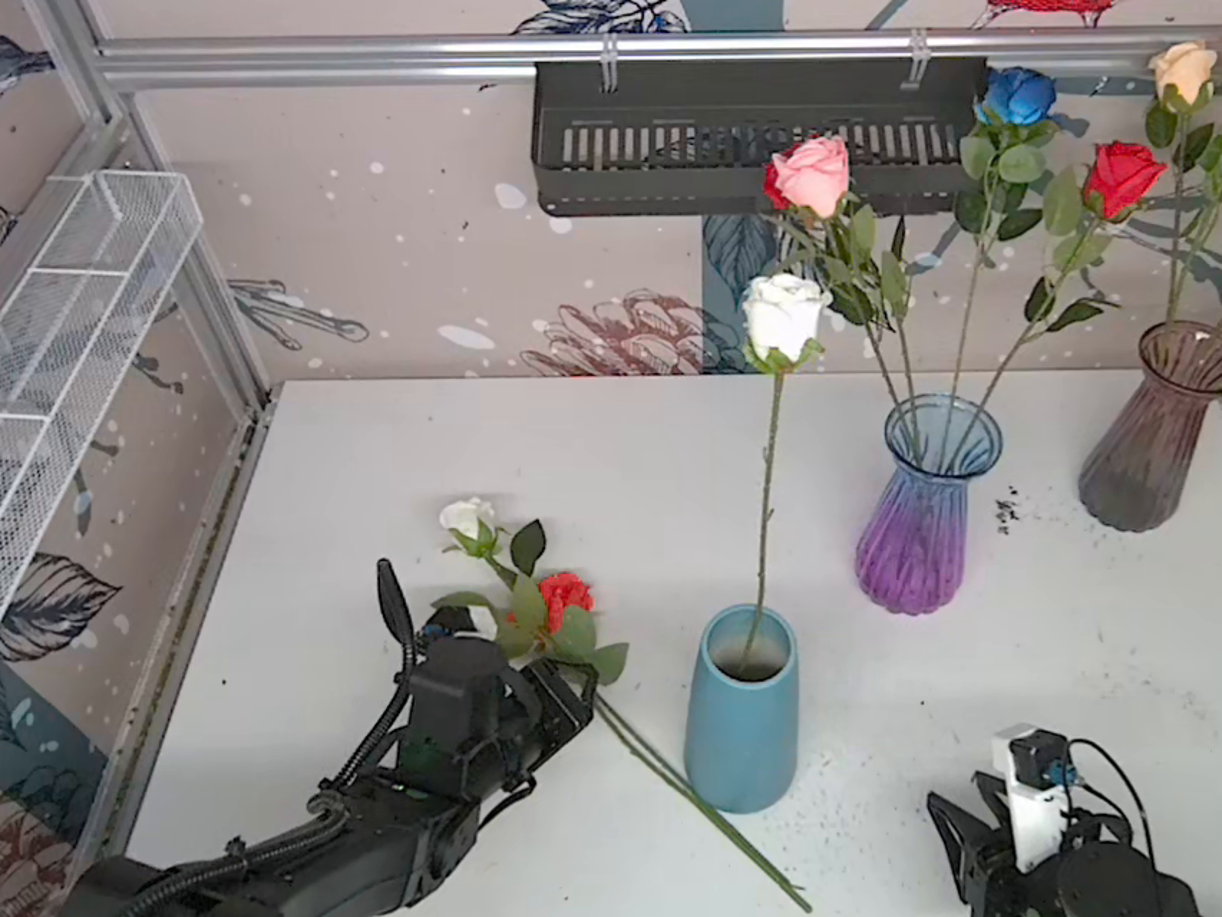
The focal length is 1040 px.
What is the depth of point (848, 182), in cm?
81.5
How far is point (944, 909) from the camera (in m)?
0.85
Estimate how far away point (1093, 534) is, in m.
1.11
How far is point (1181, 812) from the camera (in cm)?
92.0
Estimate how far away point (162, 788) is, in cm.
93.4
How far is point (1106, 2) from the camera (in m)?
0.96
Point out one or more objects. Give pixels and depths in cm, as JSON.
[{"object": "blue artificial rose", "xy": [1009, 148], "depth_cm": 85.4}, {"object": "cream peach artificial rose", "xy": [1185, 71], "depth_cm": 90.1}, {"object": "pink artificial rose", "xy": [871, 289], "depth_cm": 86.7}, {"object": "blue purple glass vase", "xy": [914, 540], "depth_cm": 109.8}, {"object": "pink grey glass vase", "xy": [1135, 474], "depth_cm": 107.2}, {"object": "black hanging wire basket", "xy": [643, 141], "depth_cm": 110.3}]
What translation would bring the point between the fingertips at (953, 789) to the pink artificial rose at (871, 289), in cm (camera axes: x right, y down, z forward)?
-5.4, -39.9, 5.6
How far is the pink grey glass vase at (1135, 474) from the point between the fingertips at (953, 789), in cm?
43.8
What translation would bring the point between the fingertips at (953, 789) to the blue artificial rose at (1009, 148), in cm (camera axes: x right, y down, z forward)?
5.7, -51.2, 4.4
